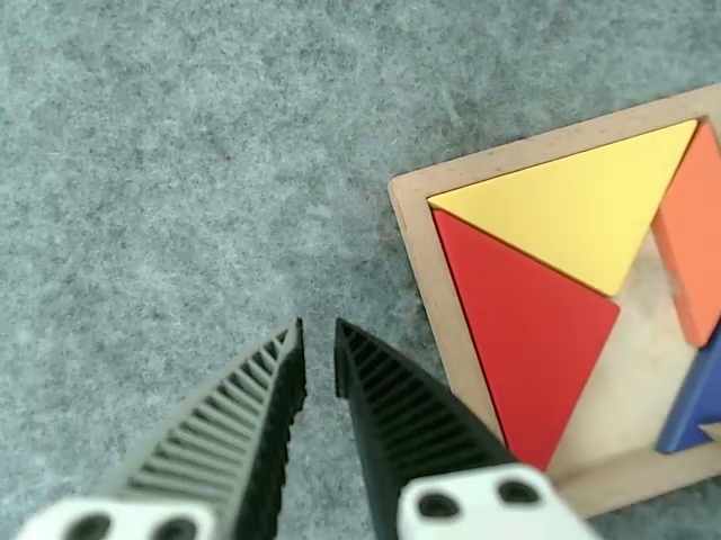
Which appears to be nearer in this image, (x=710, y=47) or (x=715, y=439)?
(x=715, y=439)

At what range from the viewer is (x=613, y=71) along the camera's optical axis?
0.602 feet

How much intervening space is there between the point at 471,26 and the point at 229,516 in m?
0.177

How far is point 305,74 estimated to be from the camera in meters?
0.181

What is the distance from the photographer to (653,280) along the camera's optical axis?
0.173m

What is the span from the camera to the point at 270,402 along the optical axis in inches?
3.82

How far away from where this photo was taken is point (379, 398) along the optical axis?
0.103 metres

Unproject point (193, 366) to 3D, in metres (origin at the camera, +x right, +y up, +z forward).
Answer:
(-0.054, -0.031, 0.168)

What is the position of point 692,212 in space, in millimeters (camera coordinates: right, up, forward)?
(111, 20, 170)

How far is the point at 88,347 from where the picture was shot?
168 mm

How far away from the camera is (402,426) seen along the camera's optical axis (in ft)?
0.305

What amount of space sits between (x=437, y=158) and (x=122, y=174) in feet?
0.358

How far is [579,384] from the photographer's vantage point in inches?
6.39

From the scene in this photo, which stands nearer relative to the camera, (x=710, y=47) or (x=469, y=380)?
(x=469, y=380)

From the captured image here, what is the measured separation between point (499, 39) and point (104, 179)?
0.148 metres

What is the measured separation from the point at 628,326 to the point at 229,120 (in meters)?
0.153

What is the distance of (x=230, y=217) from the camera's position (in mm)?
174

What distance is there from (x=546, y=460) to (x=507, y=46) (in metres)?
0.143

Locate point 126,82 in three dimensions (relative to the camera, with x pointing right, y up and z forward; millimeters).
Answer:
(-81, 66, 180)

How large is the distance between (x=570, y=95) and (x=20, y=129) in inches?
7.62
